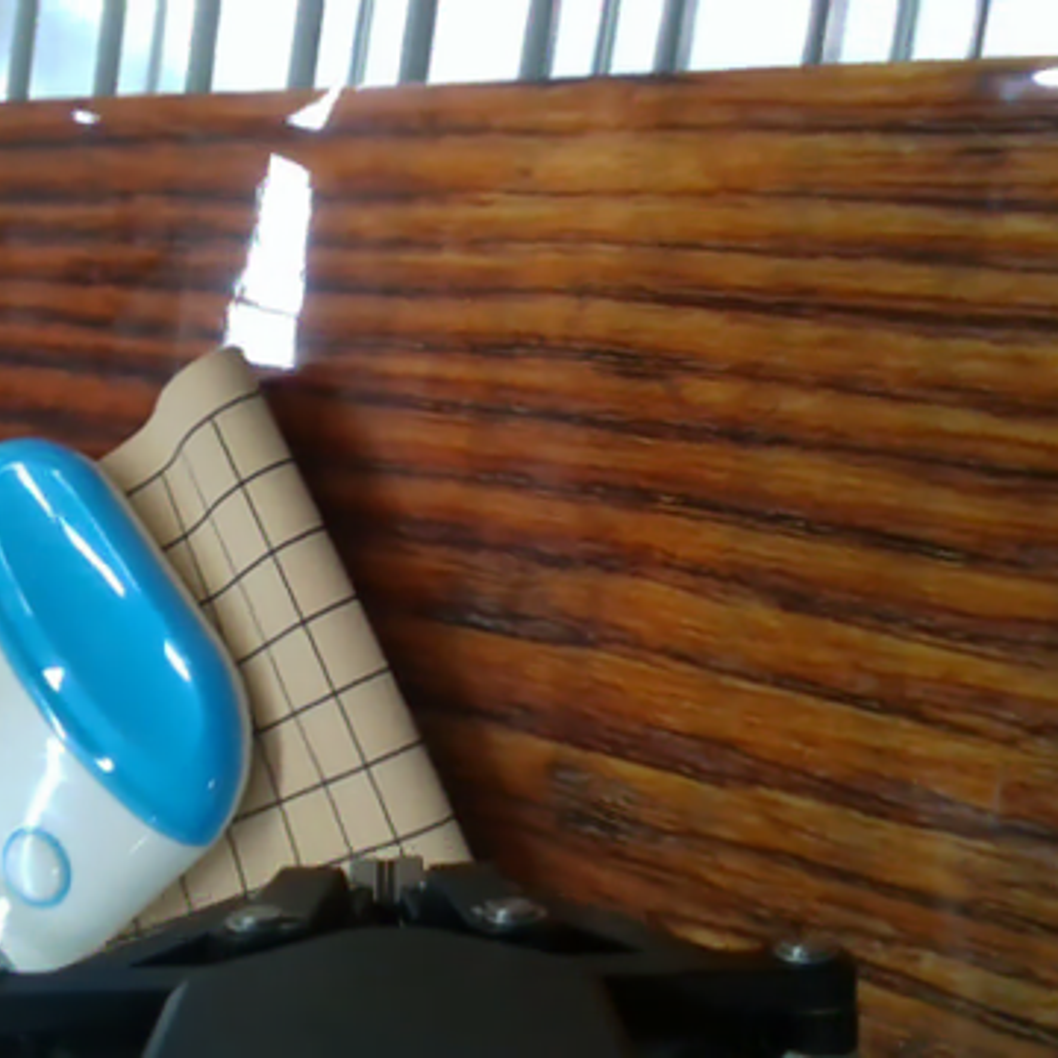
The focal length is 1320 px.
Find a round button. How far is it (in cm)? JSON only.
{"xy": [39, 868], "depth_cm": 42.0}
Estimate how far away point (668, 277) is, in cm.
36.2
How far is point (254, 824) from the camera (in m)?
0.420
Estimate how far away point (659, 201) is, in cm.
36.3
